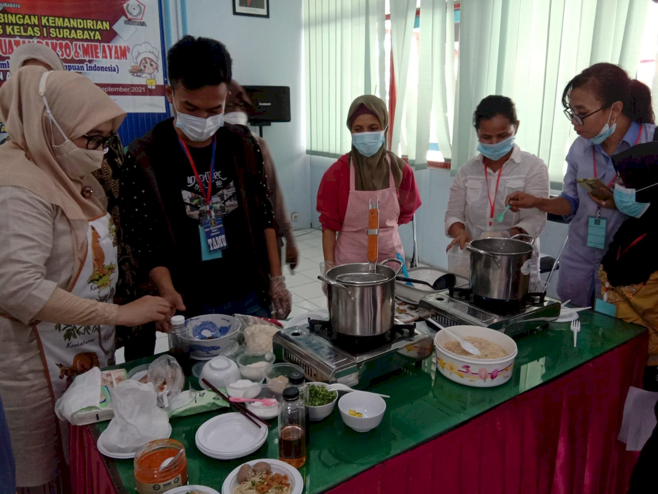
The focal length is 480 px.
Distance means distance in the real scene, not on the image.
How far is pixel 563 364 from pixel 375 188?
1.25 metres

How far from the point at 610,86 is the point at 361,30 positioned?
353cm

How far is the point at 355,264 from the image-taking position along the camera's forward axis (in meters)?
1.44

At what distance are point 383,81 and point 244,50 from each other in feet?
6.05

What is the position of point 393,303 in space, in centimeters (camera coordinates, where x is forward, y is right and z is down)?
(134, 18, 16)

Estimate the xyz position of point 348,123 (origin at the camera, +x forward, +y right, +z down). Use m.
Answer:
(2.41, 0.10, -0.62)

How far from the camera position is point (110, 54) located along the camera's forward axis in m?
4.10

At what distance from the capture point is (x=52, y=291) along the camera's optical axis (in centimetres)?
127

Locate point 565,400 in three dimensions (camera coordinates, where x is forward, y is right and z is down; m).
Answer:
(1.43, 0.70, 0.46)

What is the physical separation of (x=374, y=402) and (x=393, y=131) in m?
3.68

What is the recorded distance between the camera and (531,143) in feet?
11.3

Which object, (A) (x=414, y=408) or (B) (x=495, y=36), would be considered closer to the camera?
(A) (x=414, y=408)

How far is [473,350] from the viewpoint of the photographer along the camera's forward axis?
4.48 feet

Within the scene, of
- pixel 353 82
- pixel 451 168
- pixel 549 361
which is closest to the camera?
pixel 549 361

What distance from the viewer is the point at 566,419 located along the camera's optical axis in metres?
1.45

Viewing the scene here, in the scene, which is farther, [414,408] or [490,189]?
[490,189]

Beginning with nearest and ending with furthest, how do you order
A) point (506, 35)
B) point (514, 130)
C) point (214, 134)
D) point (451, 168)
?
1. point (214, 134)
2. point (514, 130)
3. point (506, 35)
4. point (451, 168)

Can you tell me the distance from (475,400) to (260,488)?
0.62 m

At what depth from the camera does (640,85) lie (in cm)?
203

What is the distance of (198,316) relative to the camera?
5.30ft

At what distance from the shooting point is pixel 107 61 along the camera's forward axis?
4098mm

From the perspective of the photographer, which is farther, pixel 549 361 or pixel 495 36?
pixel 495 36

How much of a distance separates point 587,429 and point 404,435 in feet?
2.61
